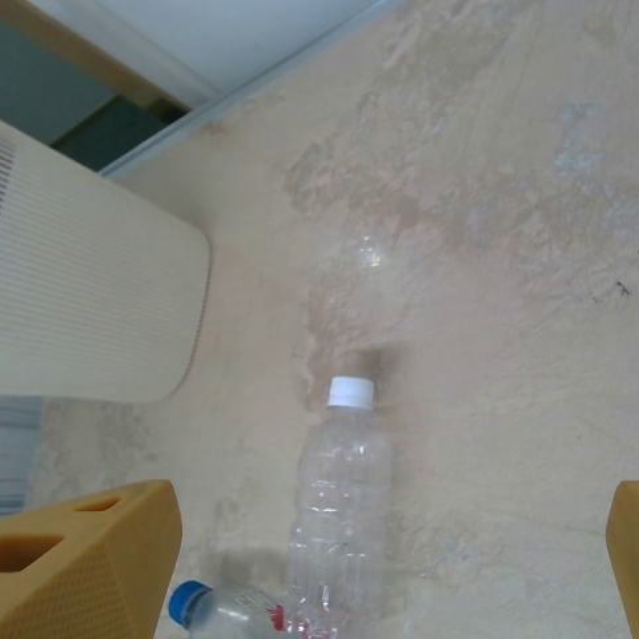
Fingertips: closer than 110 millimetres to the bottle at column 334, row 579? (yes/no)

No.

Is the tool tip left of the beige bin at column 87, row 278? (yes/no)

No.

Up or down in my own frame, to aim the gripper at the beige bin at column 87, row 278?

Down.

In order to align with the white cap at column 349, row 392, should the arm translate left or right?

Left.

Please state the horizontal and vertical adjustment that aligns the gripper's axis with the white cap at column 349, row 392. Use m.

0.03 metres to the left, 0.13 metres down.

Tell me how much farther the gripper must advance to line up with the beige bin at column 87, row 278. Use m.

0.34 metres.

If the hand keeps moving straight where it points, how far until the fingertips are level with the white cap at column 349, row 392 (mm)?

225 millimetres.

